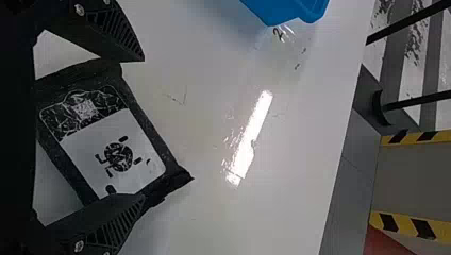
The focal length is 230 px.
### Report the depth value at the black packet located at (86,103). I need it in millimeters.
~184 mm

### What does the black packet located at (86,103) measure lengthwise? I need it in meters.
~0.134 m

